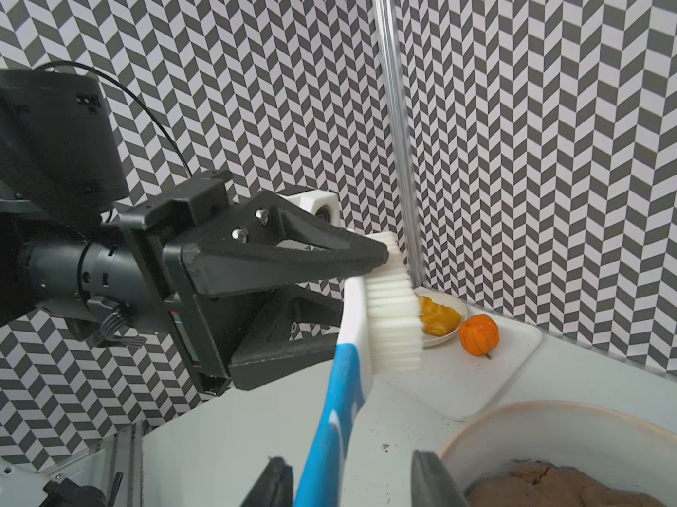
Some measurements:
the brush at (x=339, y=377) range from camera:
0.10 meters.
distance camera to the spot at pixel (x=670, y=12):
0.39 meters.
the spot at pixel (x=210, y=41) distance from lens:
0.57 meters.
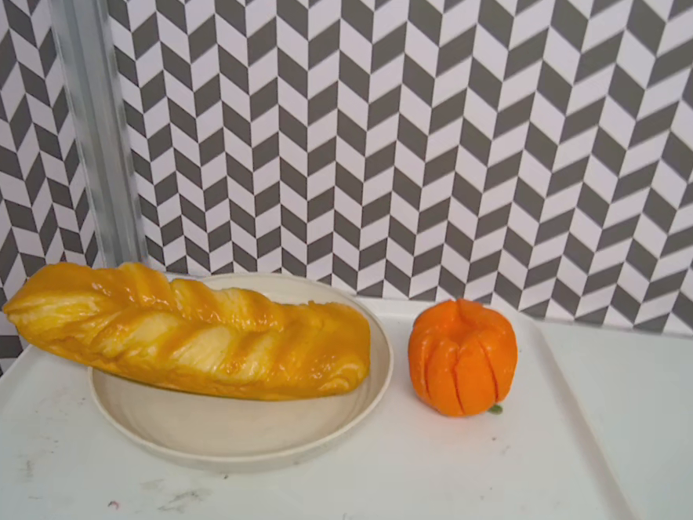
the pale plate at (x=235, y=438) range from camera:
0.31 meters.
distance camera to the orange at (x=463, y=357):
0.33 meters.
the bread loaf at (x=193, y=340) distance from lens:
0.31 meters.
